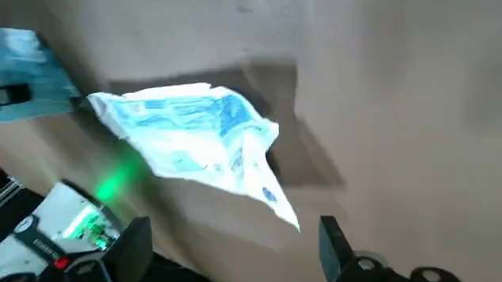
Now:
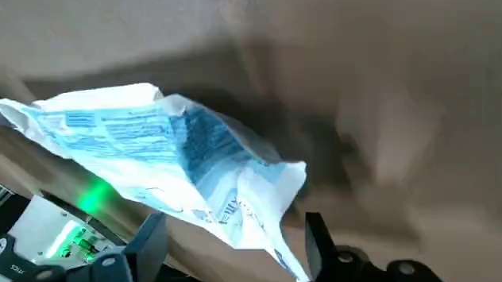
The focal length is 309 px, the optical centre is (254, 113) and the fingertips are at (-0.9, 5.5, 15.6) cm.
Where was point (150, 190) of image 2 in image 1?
[188, 151]
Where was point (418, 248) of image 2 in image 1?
[343, 192]
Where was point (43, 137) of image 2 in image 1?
[113, 121]
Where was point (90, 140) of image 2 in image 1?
[157, 117]
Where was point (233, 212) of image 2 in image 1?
[236, 164]
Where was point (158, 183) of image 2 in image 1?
[194, 146]
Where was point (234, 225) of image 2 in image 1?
[238, 175]
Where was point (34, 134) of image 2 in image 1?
[107, 119]
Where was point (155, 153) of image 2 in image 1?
[199, 124]
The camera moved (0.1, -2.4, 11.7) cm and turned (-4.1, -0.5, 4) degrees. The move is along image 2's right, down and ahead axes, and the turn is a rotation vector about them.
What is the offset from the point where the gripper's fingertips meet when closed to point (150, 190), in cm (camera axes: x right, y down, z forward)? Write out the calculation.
In image 1: (188, 151)
Lens distortion: small
With the camera's turn undone = (188, 151) rotated by (4.1, 0.5, -4) degrees = (193, 133)
Parallax in y = 133 − 190 = -57 px
Pixels from centre = 133 − 113 = 20 px
Depth = (focal length × move down − pixels from centre × move ahead) / parallax = (309 × (-2.4) − 20 × 11.7) / (-57) = (-741.6 − 234) / (-57) = -975.6 / (-57) = 17.1 cm
Right of the camera = (x − centre x) × depth / focal length = (150 − 254) × 17.1 / 309 = -5.8 cm
Down from the camera = (y − centre y) × depth / focal length = (190 − 113) × 17.1 / 309 = 4.3 cm
From the fingertips = (right, down, depth) − fingertips = (-5.8, 4.3, 17.1) − (-0.9, 5.5, 15.6) = (-4.9, -1.2, 1.5) cm
Would closing now pinch that exact spot? no
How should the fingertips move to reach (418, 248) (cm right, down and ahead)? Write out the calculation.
In image 1: (343, 192)
Lens distortion: small
With the camera's turn undone = (343, 192) rotated by (4.1, 0.5, -4) degrees = (349, 163)
Parallax in y = 163 − 248 = -85 px
Pixels from centre = 163 − 113 = 50 px
Depth = (focal length × move down − pixels from centre × move ahead) / parallax = (309 × (-2.4) − 50 × 11.7) / (-85) = (-741.6 − 585) / (-85) = -1326.6 / (-85) = 15.6 cm
Right of the camera = (x − centre x) × depth / focal length = (418 − 254) × 15.6 / 309 = 8.3 cm
Down from the camera = (y − centre y) × depth / focal length = (248 − 113) × 15.6 / 309 = 6.8 cm
From the fingertips = (right, down, depth) − fingertips = (8.3, 6.8, 15.6) − (-0.9, 5.5, 15.6) = (9.2, 1.3, 0.0) cm
Would closing now pinch that exact spot? no
